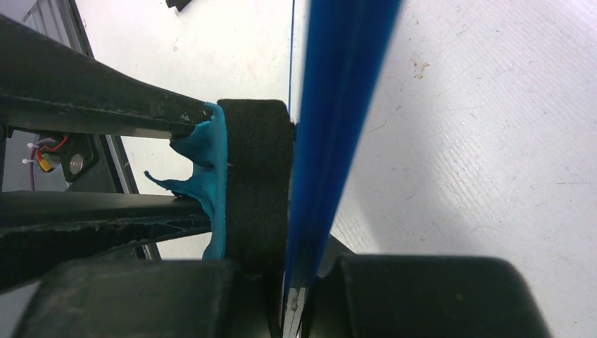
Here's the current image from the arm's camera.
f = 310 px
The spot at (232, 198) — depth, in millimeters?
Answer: Around 60 mm.
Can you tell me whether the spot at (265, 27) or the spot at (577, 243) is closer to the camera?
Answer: The spot at (577, 243).
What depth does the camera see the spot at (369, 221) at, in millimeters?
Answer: Around 272 mm.
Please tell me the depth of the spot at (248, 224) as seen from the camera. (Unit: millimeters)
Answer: Around 62 mm.
